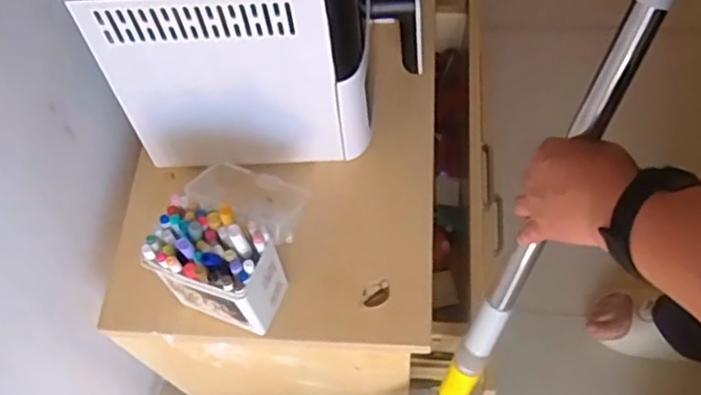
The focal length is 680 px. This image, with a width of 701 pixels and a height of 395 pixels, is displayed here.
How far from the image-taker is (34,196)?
0.731 metres

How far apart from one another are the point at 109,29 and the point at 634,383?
3.290ft

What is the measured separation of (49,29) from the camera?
72.6 cm

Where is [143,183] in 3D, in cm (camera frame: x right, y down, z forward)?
(-24.0, -1.7, 78.1)

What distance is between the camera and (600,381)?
114.9cm

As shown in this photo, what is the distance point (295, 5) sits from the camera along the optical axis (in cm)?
55.7

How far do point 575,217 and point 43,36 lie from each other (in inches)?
22.69

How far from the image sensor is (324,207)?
2.503 feet

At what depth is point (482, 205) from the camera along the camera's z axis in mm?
875

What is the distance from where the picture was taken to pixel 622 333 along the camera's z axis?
1.056 m

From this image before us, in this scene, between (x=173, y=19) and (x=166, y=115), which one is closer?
(x=173, y=19)

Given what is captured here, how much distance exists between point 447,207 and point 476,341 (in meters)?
0.276

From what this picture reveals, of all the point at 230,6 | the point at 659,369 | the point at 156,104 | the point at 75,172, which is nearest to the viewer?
the point at 230,6

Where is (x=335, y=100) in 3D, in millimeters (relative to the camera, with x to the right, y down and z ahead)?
(-15, -96, 668)

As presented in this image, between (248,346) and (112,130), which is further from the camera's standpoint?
(112,130)

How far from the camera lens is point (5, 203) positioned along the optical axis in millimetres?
709

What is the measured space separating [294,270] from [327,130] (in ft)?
0.506

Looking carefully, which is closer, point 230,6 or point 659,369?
point 230,6

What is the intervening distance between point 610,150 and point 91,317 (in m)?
0.606

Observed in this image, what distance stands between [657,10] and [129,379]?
0.763m

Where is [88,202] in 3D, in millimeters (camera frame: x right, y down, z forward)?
(-306, 6, 788)

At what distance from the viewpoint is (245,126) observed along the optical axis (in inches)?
28.16

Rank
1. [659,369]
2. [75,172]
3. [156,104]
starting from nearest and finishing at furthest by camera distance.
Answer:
[156,104]
[75,172]
[659,369]
